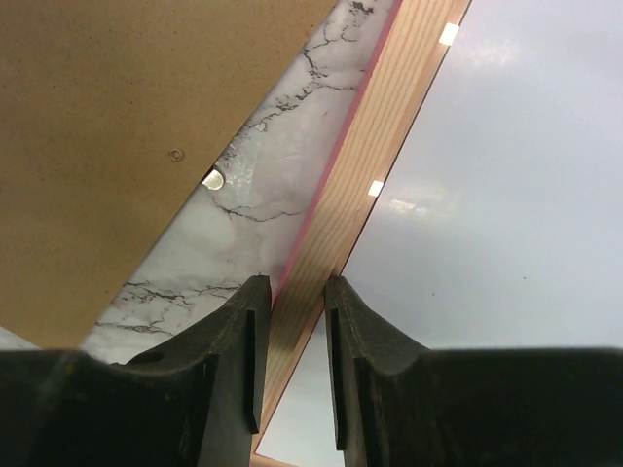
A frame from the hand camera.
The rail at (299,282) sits 0.2 inches from the gripper's fingertips.
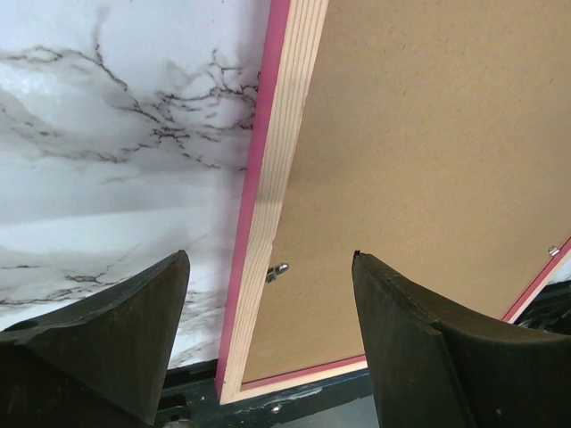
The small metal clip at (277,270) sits 2.4 inches from the gripper's fingertips.
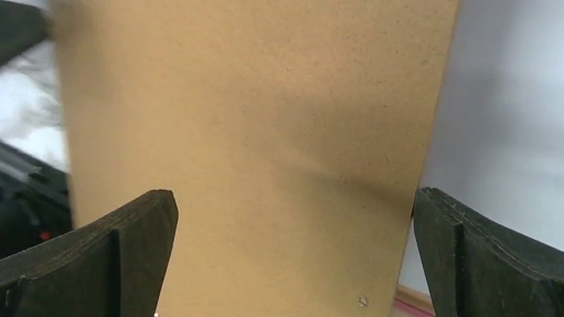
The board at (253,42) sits 2.8 inches from the gripper's fingertips.
